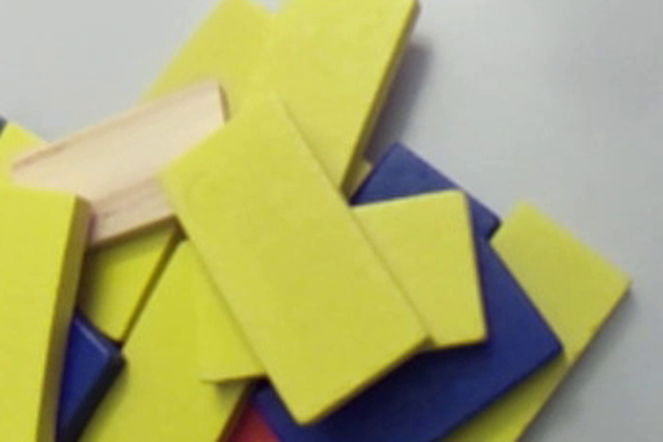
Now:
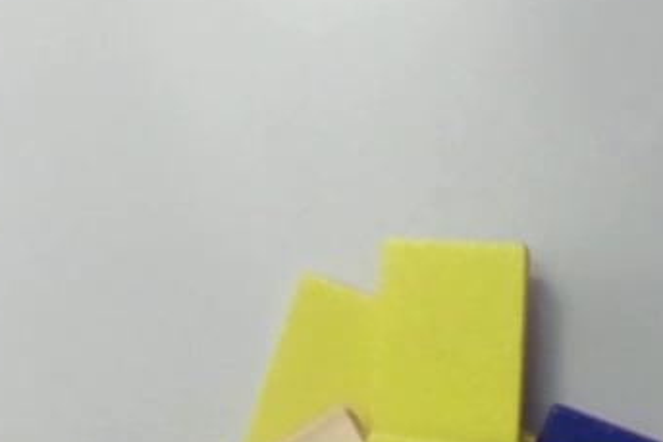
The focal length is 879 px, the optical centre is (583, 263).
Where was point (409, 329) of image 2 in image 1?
[297, 33]
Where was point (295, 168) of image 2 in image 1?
out of view
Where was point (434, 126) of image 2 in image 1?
out of view
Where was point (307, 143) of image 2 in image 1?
out of view
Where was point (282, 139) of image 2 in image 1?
out of view
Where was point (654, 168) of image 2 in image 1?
out of view
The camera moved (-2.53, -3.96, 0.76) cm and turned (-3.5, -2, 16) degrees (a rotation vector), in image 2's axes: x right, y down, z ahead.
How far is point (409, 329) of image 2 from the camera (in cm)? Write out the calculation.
In image 1: (297, 33)
Lens distortion: too large to triangulate
Depth ≈ 12.1 cm
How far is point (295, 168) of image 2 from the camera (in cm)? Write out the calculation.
In image 1: out of view, so can't triangulate
Depth ≈ 13.6 cm
